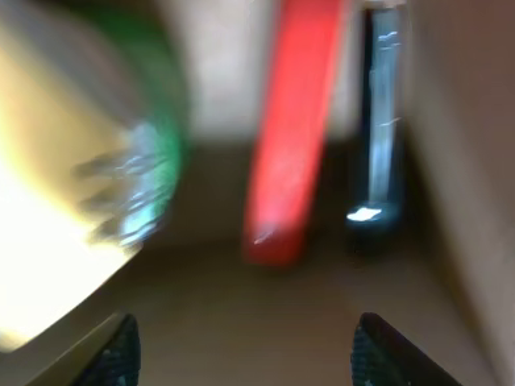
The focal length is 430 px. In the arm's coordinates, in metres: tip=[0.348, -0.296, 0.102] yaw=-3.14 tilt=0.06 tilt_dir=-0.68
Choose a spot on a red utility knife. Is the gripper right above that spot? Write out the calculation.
Red utility knife: at (289, 146)
Going straight down, the gripper lands at: (247, 195)
Offset right in the picture: about 0.014 m
Offset up in the picture: about 0.021 m
Picture right, in the arm's axes = (cos(yaw), sin(yaw)) = (cos(-3.14), sin(-3.14)) = (-1.000, -0.002)
Picture up, in the arm's axes = (-sin(yaw), cos(yaw)) = (0.002, -1.000)
Move = offset right * picture right + offset up * picture up = 0.014 * (-1.000, -0.002) + 0.021 * (0.002, -1.000) = (-0.014, -0.021) m
Goal = tip + move = (0.348, -0.296) + (-0.014, -0.021) = (0.334, -0.317) m
Length of the move = sqrt((-0.014)^2 + (-0.021)^2) = 0.025 m
Lined up (within 0.02 m)? 0.025 >= 0.02, so no
